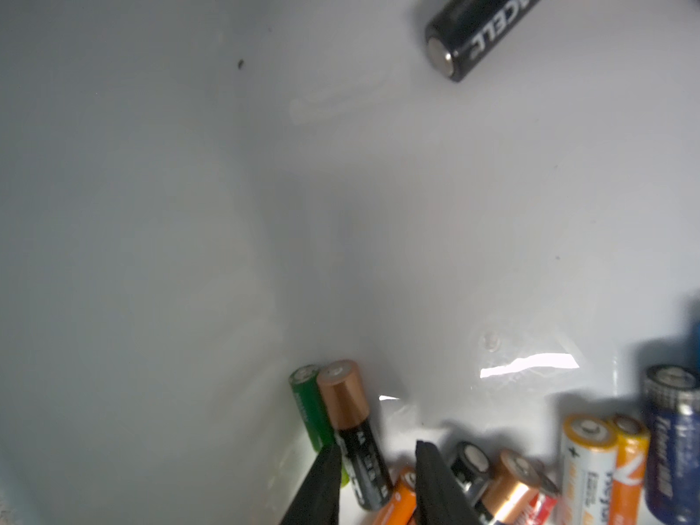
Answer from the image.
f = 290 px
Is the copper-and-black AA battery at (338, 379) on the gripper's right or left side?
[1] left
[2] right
1
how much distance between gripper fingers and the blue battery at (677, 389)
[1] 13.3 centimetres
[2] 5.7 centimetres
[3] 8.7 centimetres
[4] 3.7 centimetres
3
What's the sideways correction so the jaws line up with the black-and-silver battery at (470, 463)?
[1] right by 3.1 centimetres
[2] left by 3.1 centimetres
1
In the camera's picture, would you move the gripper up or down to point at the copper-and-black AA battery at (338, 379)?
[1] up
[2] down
1
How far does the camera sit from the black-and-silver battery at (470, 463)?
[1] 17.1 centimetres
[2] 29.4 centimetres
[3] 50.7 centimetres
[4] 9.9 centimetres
4
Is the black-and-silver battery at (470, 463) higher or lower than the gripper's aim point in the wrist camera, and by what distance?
down by 1.0 centimetres
